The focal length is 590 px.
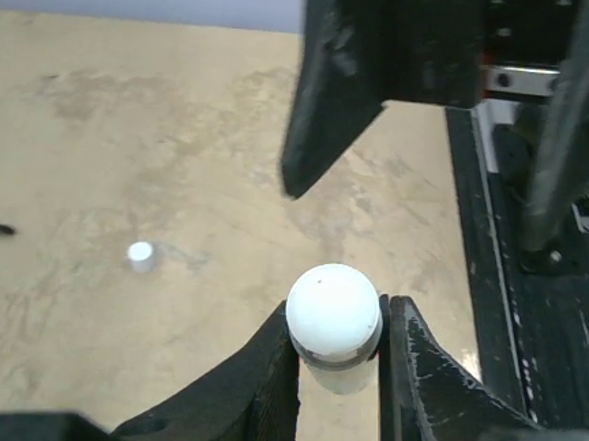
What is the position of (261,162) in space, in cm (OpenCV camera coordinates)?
(-3.2, -6.0, 61.7)

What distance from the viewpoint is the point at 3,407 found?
0.463 m

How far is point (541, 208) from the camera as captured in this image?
147 mm

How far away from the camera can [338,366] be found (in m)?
0.116

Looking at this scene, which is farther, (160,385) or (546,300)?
(546,300)

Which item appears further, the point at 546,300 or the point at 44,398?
the point at 546,300

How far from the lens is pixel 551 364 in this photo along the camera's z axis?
0.472 m

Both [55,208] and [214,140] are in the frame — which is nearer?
[55,208]

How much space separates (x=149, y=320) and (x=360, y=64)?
1.170 ft

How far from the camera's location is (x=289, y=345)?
118 mm

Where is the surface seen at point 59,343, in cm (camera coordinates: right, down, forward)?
(-18.2, 9.7, 49.4)

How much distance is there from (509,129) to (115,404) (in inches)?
18.71

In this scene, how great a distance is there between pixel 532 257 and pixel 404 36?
379 mm

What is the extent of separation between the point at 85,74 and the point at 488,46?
574 mm

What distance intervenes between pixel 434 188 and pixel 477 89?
390 mm

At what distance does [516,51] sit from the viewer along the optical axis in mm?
214

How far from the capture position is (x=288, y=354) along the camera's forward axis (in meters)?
0.114

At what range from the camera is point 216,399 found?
8.9 centimetres

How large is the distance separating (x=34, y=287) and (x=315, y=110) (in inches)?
16.27

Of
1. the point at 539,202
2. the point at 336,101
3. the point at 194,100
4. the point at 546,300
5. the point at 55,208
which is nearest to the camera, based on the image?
the point at 539,202

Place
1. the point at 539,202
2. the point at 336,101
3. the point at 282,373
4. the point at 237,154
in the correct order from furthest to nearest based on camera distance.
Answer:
1. the point at 237,154
2. the point at 336,101
3. the point at 539,202
4. the point at 282,373

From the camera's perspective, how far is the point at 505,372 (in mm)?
475

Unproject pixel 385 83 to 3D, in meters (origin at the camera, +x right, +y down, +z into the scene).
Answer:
(0.037, -0.055, 0.231)
